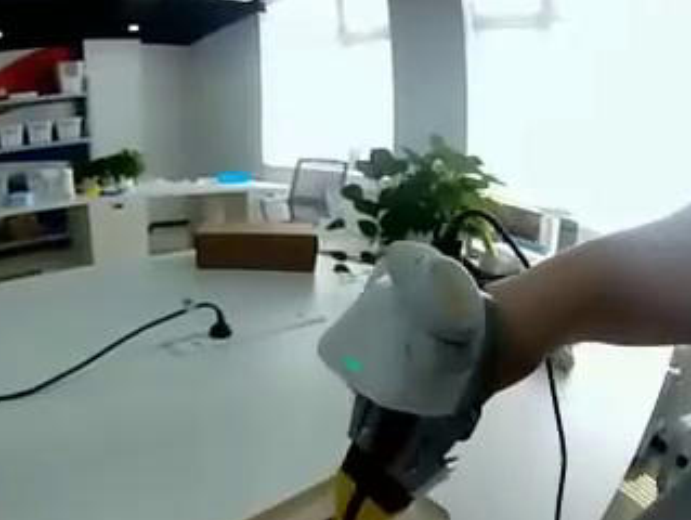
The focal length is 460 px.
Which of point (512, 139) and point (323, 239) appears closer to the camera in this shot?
point (323, 239)

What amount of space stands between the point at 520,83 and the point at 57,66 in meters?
4.927

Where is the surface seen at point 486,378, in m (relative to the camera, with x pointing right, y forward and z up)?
(0.080, 0.237, -0.058)

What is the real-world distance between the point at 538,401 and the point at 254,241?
74.0 cm

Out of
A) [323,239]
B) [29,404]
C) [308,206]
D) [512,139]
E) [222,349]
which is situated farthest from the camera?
[308,206]

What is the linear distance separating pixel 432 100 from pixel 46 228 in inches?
156.33

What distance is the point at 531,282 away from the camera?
24.9cm

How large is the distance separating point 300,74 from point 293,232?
11.373ft

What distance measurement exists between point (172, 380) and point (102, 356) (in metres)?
0.134

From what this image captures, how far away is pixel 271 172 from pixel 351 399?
13.919ft

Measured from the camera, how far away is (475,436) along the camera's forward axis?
1.706 ft

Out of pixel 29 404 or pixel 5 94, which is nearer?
pixel 29 404

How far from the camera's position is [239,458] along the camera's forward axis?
0.420 metres

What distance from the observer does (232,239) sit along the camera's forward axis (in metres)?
1.086

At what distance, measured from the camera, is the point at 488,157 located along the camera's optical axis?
2752 millimetres

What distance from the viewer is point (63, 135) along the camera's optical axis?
4381 mm

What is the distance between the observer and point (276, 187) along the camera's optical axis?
3493 millimetres

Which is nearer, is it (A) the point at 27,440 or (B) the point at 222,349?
(A) the point at 27,440

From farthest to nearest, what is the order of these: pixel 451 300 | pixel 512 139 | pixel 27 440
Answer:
1. pixel 512 139
2. pixel 27 440
3. pixel 451 300

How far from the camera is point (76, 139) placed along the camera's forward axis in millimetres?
4488

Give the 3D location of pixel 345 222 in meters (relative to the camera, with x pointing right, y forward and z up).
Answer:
(0.003, 1.154, 0.095)

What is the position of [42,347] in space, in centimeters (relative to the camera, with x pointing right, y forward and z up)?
(-47.2, 59.4, -12.5)

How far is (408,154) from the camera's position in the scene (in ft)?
3.892
